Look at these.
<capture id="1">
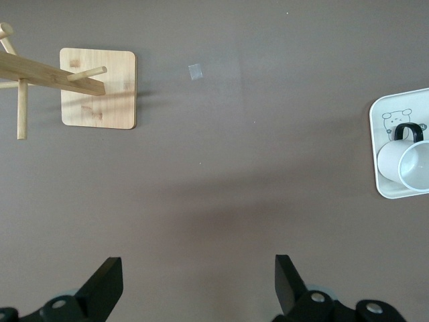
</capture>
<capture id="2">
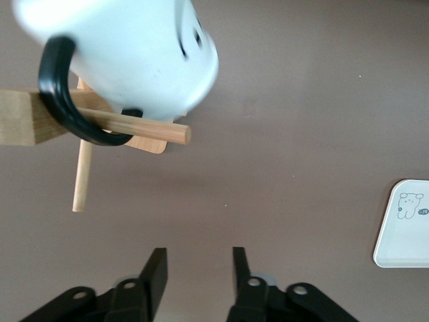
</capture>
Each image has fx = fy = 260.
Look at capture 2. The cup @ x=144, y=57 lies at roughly 134 mm from the camera.
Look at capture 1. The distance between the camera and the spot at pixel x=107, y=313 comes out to 131 mm.
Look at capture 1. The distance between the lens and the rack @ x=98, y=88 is 518 mm.
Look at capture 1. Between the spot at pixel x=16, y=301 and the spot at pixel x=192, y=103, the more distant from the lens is the spot at pixel x=16, y=301.
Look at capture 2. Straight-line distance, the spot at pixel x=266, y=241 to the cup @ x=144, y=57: 491 mm.
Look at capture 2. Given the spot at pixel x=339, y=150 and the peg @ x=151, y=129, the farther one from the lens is the spot at pixel x=339, y=150.
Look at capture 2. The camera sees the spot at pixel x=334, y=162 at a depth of 522 mm.
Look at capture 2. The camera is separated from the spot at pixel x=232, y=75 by 448 mm.
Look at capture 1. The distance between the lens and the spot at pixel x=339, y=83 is 528 mm.
